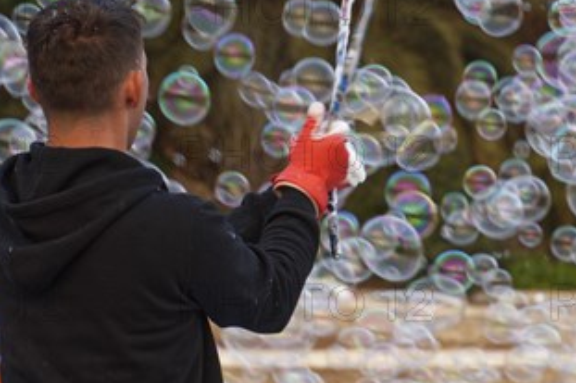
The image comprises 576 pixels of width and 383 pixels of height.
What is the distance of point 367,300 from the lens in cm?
1763

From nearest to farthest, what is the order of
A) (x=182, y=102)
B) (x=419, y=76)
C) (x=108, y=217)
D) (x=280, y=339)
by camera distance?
(x=108, y=217)
(x=182, y=102)
(x=280, y=339)
(x=419, y=76)

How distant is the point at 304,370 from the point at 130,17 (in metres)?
12.0

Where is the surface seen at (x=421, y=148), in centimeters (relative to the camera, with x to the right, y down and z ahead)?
(55, -18, 1415)

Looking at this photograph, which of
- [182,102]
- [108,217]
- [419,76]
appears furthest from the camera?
[419,76]

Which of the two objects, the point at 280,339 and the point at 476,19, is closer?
the point at 476,19

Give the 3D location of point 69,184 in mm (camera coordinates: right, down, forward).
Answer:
(-304, -10, 4742)

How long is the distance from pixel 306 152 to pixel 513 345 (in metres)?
12.1

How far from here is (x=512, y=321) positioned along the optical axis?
684 inches

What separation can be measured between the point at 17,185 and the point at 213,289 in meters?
0.48

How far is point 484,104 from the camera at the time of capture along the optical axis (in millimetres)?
14862

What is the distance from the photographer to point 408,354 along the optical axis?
1688cm

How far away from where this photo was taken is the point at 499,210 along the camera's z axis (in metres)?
15.0

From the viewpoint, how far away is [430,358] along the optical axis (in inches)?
656

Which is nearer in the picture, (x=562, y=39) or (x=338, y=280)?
(x=562, y=39)

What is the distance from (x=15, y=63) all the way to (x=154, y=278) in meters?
9.62

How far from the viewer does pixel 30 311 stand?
473 centimetres

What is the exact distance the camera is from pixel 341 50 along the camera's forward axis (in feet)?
18.9

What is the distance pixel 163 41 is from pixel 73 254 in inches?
617

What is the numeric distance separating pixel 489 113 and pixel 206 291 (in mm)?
9838

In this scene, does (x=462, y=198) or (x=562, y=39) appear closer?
(x=562, y=39)

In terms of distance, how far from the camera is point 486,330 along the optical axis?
1701 cm

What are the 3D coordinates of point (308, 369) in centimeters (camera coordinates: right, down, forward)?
(10, 87, 1673)
